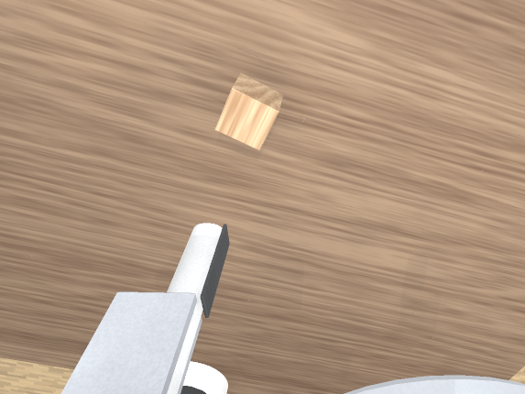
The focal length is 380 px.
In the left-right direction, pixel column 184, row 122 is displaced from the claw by 11 centimetres left.
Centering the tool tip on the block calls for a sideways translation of 6 centimetres left.
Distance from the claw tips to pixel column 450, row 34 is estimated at 15 centimetres.
